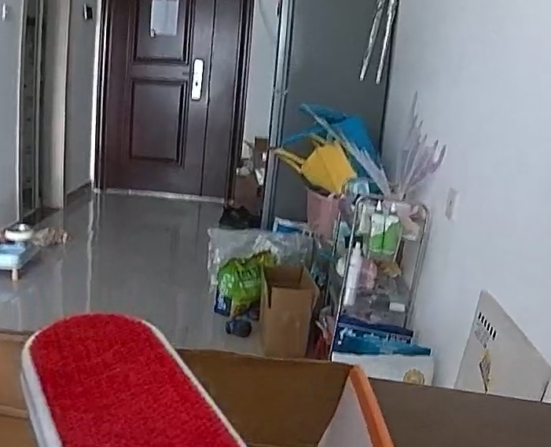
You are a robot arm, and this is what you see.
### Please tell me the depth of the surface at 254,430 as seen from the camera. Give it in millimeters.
373

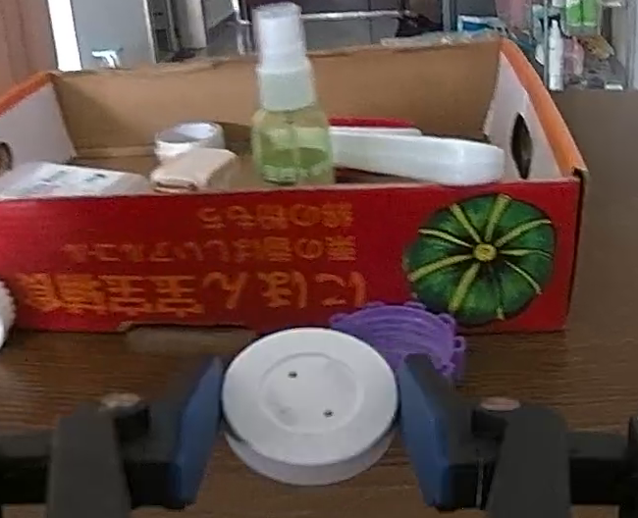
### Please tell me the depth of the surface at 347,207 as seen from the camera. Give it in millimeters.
275

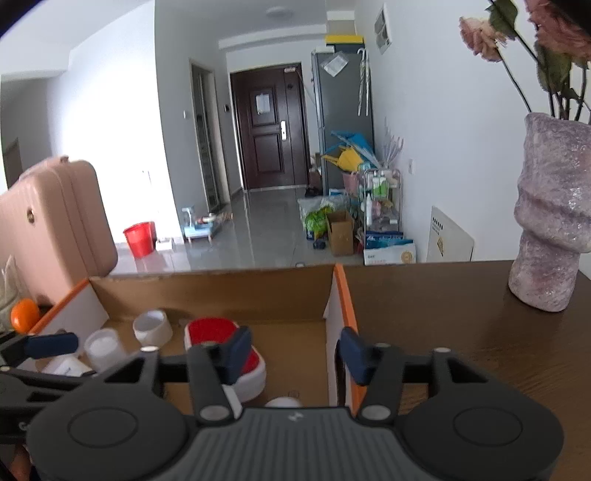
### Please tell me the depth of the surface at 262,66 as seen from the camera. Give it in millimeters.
3591

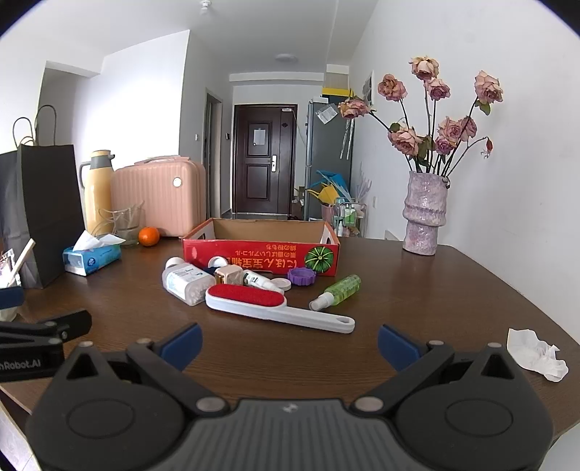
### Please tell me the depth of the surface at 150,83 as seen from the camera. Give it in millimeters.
2394

